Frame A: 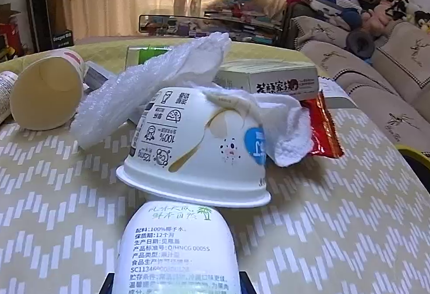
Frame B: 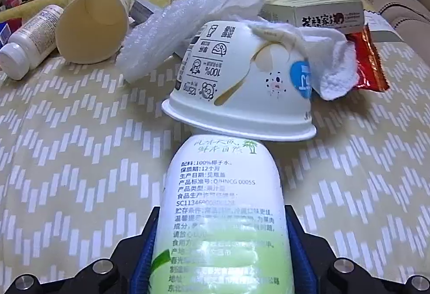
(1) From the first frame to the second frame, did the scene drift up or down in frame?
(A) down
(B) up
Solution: (B)
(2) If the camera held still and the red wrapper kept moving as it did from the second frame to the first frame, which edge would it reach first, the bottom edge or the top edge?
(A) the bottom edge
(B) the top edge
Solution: (A)
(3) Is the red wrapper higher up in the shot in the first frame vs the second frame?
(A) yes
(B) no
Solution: (B)
